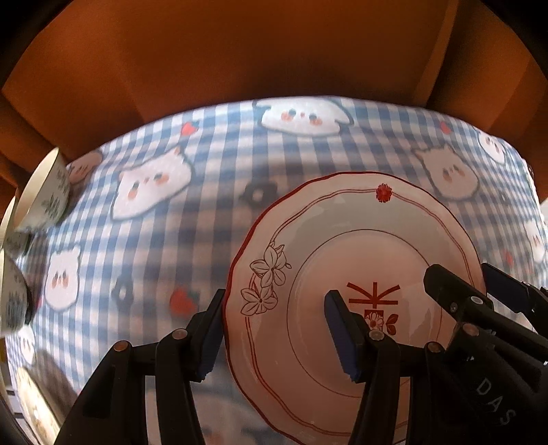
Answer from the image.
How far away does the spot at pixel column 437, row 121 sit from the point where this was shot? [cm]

19cm.

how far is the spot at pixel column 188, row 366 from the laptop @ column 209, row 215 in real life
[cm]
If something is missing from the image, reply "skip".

skip

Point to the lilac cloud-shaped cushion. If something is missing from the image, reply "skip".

skip

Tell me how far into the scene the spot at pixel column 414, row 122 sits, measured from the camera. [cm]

19cm.

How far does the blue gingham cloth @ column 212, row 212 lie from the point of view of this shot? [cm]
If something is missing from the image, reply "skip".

16cm.

